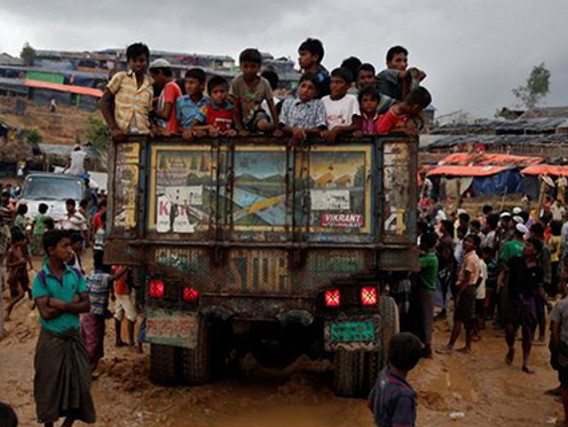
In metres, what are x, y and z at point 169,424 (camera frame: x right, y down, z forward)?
(-0.96, 1.76, 5.96)

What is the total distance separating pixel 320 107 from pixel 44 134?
170ft

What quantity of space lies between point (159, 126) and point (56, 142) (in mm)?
49364

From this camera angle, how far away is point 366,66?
7.81 meters

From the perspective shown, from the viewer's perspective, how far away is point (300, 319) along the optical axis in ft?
19.8

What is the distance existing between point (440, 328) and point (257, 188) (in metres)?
5.88

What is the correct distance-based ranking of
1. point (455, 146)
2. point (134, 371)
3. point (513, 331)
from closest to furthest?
point (134, 371) < point (513, 331) < point (455, 146)

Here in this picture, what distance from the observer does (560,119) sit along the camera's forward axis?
38456 mm

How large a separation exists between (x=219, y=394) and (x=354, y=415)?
134 cm

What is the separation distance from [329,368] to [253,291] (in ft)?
7.11

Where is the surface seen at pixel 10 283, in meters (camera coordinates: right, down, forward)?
(-3.91, 0.99, 10.13)

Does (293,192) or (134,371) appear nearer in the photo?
(293,192)

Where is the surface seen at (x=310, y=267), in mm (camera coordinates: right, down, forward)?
(229, 461, 6245)

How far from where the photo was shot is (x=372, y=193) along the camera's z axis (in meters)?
6.23

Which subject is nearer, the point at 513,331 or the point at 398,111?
the point at 398,111

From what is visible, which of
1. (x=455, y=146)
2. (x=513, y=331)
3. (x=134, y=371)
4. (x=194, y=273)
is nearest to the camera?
(x=194, y=273)

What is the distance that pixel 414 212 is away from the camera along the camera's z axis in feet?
20.4

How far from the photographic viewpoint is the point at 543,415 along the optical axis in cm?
703

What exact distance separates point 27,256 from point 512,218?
7140 millimetres

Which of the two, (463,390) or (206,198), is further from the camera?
(463,390)

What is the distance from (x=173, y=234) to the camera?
6.34m

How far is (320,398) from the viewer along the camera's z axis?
22.3 feet

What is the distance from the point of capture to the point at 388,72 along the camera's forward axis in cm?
808
